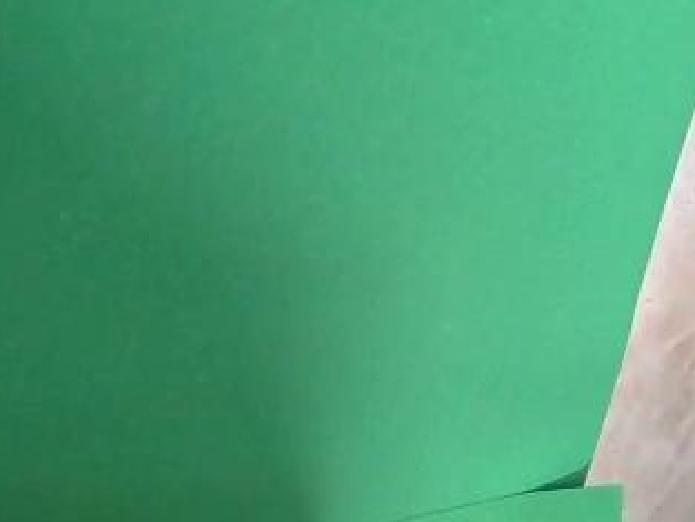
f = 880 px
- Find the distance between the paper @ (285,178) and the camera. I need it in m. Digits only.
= 0.071
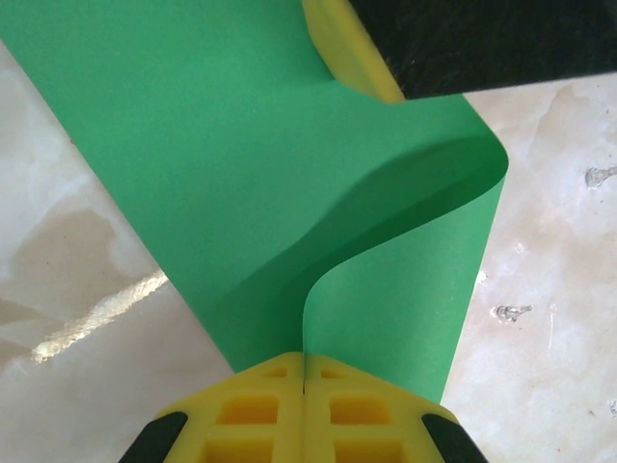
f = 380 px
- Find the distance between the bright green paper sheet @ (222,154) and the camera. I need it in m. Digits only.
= 0.099
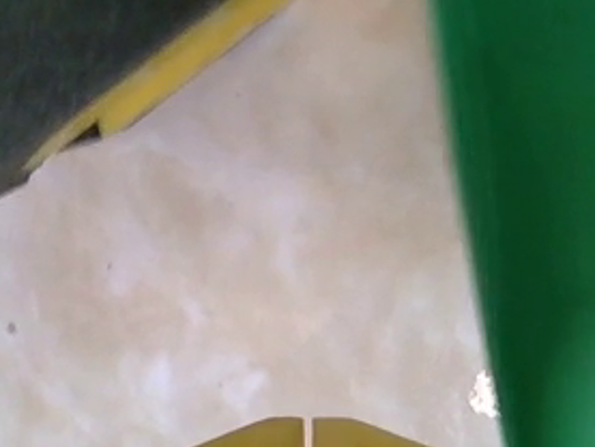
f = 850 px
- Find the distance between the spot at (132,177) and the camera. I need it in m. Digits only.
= 0.191
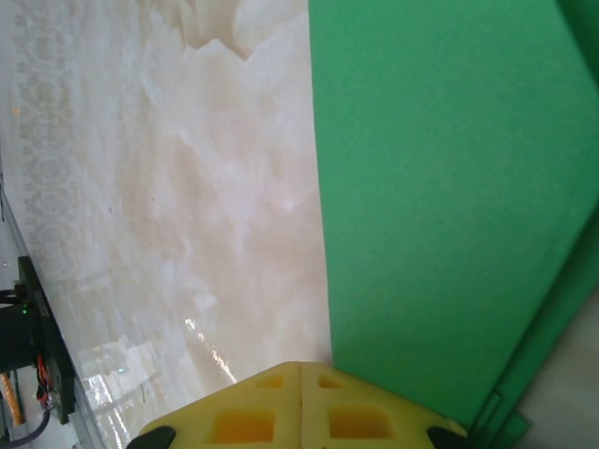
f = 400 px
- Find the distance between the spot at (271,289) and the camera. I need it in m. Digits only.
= 0.104
